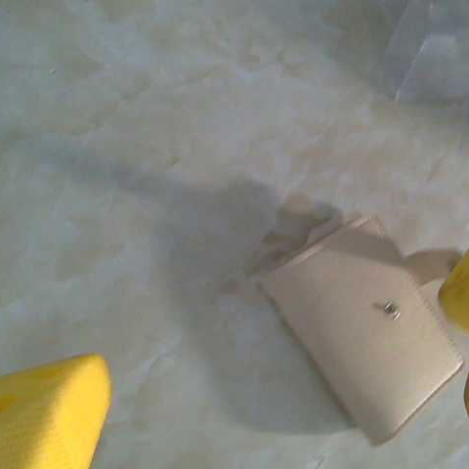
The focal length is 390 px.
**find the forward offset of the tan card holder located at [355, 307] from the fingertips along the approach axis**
9.8cm

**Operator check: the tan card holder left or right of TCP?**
right

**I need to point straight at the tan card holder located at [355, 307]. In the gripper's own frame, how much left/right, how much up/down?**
3.6cm to the right; 5.0cm down

